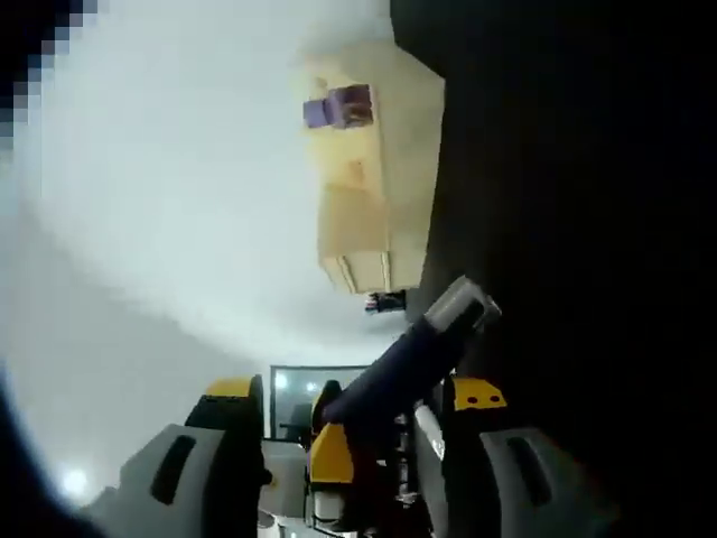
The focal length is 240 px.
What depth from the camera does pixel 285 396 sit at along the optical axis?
241.0cm

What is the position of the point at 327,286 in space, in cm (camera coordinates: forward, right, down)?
(85.0, -10.3, 6.7)

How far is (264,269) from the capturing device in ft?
2.429

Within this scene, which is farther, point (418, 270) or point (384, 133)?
point (418, 270)

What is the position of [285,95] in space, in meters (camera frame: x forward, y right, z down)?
(0.291, -0.113, -0.275)

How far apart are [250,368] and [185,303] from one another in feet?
5.287

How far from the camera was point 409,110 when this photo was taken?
0.463 ft

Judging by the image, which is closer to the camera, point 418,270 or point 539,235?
point 539,235

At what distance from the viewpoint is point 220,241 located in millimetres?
605

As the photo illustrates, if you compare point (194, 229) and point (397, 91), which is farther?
point (194, 229)

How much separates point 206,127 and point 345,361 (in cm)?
229.6

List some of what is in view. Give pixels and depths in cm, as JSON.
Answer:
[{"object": "cream organizer", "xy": [381, 191], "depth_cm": 21.5}, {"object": "dark pen holder", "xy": [387, 300], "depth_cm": 78.0}, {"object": "purple bottle", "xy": [335, 108], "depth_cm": 16.3}]

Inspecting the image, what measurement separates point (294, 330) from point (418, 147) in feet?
4.219

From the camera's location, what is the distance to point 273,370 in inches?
99.70

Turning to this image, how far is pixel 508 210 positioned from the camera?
0.285ft

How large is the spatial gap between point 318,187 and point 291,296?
1.846ft

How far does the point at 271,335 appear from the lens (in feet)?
4.650

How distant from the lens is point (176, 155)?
1.131 feet
